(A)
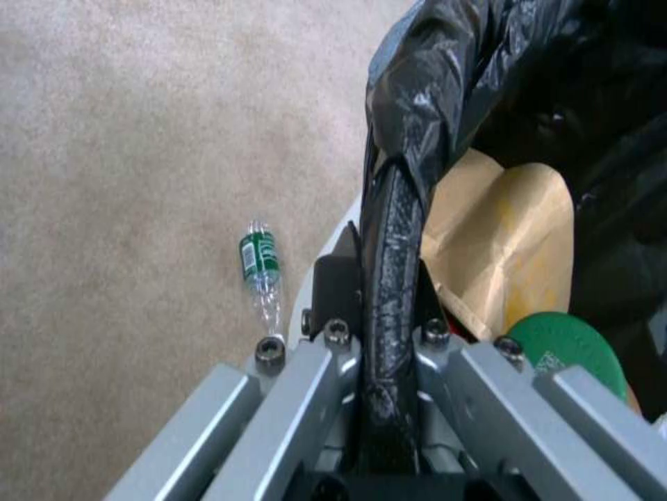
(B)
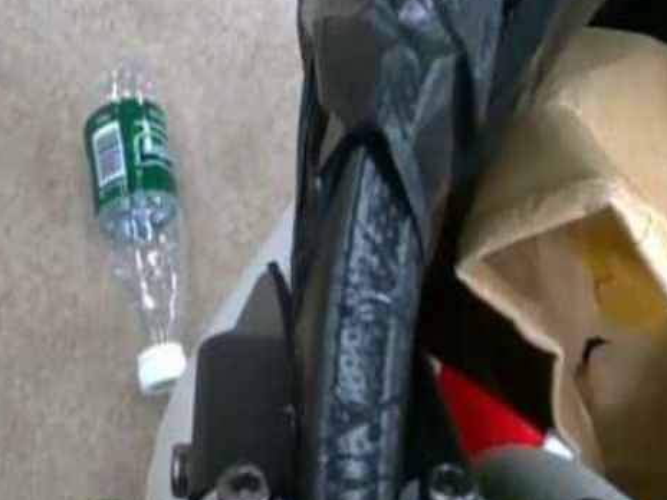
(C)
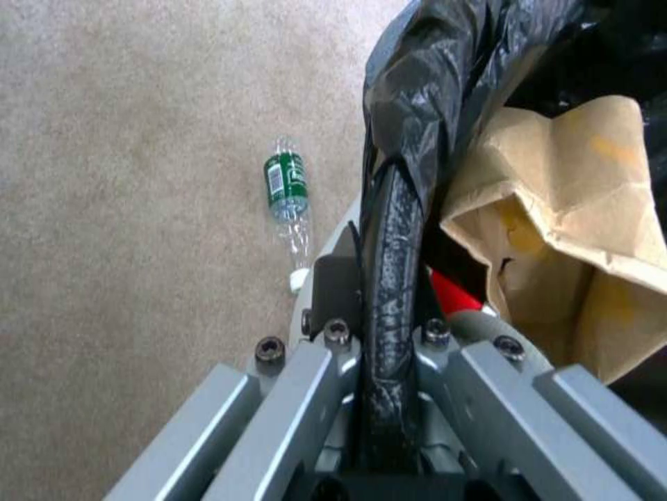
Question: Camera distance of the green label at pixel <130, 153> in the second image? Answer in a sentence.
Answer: The distance between the lens and the green label at pixel <130, 153> in the second image is 0.466 m.

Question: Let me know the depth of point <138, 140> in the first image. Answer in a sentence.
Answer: Point <138, 140> in the first image sits 0.619 m from the camera.

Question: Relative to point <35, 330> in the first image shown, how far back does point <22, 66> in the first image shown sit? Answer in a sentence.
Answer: The depth gap between point <35, 330> in the first image shown and the farther point <22, 66> in the first image shown is 0.149 m.

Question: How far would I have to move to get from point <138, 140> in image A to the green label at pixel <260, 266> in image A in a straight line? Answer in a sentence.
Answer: Between point <138, 140> in image A and the green label at pixel <260, 266> in image A, the distance is 0.305 m.

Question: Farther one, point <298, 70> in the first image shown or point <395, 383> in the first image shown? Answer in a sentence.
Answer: Between point <298, 70> in the first image shown and point <395, 383> in the first image shown, the one lying at greater depth is point <298, 70> in the first image shown.

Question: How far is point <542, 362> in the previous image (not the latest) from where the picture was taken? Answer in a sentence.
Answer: The camera sees point <542, 362> in the previous image (not the latest) at a depth of 0.158 m.

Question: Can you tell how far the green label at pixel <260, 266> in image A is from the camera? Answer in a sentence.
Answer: The z-distance from the camera to the green label at pixel <260, 266> in image A is 0.547 m.

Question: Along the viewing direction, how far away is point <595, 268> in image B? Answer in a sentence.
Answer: The distance between the camera and point <595, 268> in image B comes out to 0.149 m.

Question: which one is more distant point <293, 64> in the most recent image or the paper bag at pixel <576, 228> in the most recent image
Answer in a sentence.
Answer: Comparing the paper bag at pixel <576, 228> in the most recent image and point <293, 64> in the most recent image, the more distant object is point <293, 64> in the most recent image.

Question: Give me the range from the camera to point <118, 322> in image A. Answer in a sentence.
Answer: In camera coordinates, point <118, 322> in image A has a depth of 0.483 m.

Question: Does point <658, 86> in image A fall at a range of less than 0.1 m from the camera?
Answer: no

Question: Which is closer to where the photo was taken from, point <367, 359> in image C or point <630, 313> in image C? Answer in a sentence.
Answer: From the camera's viewpoint, the closer of point <367, 359> in image C and point <630, 313> in image C is point <367, 359> in image C.

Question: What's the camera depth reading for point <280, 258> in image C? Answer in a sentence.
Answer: The z-distance from the camera to point <280, 258> in image C is 0.506 m.

